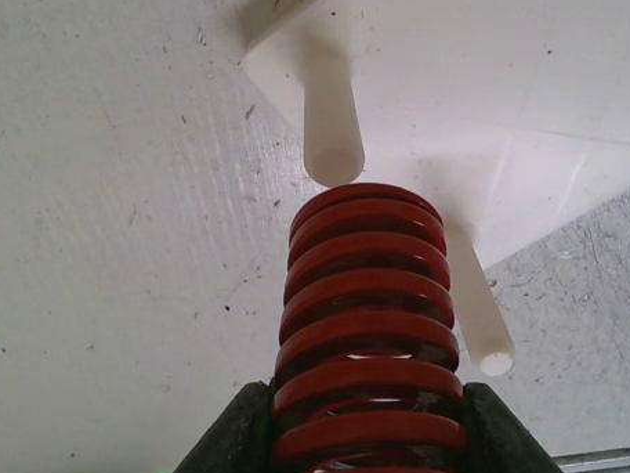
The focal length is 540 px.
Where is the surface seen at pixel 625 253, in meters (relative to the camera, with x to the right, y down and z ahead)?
(0.136, 0.008, 0.223)

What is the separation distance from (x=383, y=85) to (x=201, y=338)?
0.14 metres

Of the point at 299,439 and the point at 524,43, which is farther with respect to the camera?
the point at 524,43

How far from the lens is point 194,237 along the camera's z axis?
217 millimetres

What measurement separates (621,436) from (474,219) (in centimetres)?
20.6

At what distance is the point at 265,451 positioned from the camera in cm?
7.4

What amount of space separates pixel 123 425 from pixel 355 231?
9.16 inches

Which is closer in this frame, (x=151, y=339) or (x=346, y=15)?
(x=346, y=15)

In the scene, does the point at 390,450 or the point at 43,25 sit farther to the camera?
the point at 43,25

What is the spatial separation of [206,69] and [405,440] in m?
0.14

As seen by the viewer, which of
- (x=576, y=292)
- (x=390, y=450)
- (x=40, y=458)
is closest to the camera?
(x=390, y=450)

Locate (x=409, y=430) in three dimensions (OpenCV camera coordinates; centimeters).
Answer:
(1.3, 2.7, 7.4)

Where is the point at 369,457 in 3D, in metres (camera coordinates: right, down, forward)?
(0.008, 0.030, 0.074)

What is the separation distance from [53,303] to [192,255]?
0.215 ft

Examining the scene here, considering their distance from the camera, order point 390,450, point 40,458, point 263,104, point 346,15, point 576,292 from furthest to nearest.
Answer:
point 40,458
point 576,292
point 263,104
point 346,15
point 390,450

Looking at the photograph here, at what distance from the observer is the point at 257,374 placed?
0.863 feet

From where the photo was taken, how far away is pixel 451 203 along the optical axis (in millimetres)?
189

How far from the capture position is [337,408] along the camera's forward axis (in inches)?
3.18

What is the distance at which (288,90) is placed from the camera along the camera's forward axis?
0.17 meters

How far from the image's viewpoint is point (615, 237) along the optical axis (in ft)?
0.72

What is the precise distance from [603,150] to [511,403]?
0.520 ft

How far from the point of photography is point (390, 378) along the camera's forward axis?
79mm

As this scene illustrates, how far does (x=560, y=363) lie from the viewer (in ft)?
0.86
